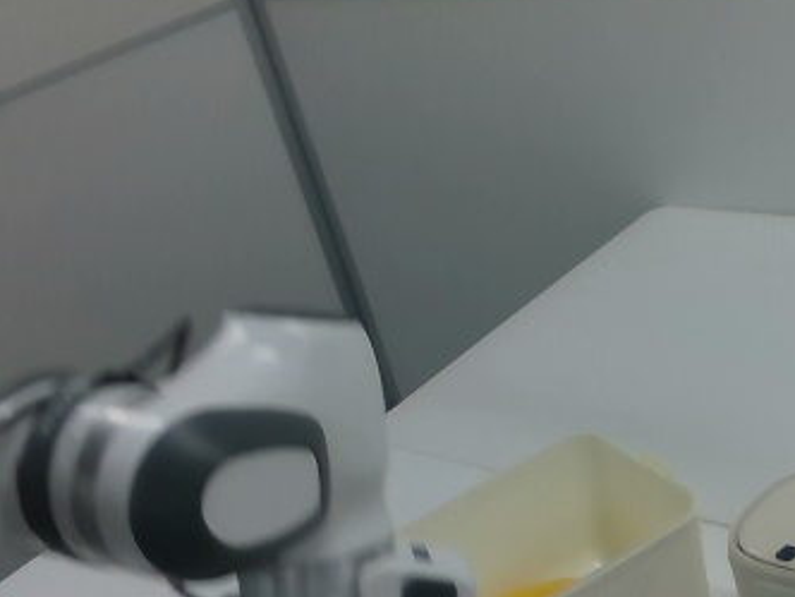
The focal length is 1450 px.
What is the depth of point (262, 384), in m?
0.73
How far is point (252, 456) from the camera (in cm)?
69.9
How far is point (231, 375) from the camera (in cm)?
72.2
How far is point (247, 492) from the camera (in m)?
0.70
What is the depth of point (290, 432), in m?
0.72
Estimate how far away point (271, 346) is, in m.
0.74
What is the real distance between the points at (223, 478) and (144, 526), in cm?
4.2
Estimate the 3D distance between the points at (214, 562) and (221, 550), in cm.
0.9
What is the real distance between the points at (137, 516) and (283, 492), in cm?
7.2
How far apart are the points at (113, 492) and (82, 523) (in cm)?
3.4
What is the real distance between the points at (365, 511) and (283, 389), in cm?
8.9
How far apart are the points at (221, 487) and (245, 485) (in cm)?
1.3
